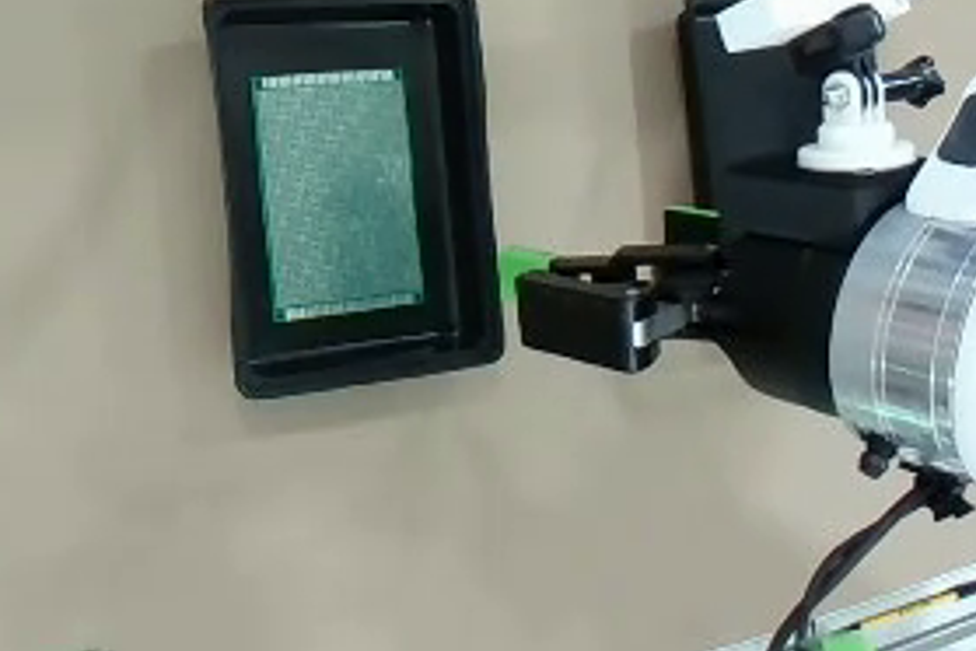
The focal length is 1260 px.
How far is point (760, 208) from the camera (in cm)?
42.3
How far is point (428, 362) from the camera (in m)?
0.617
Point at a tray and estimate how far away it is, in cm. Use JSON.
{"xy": [460, 176], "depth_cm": 63.1}
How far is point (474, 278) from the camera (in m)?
0.635
